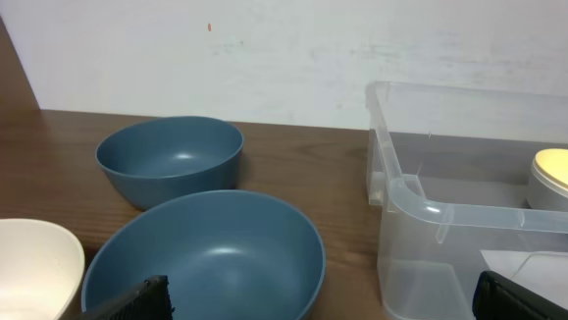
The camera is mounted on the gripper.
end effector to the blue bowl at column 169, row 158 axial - 35.4cm
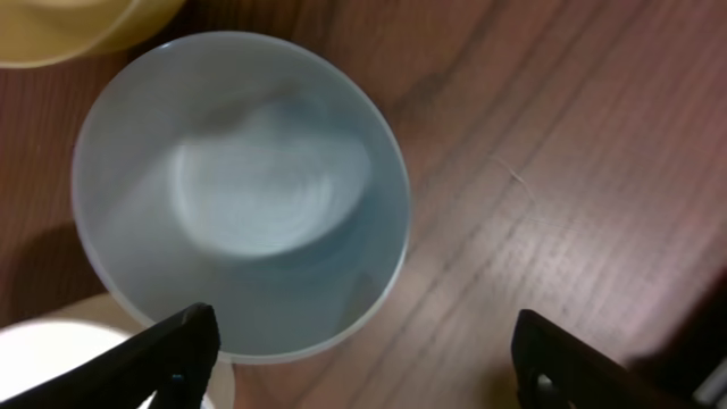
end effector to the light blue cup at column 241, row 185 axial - 9.0cm
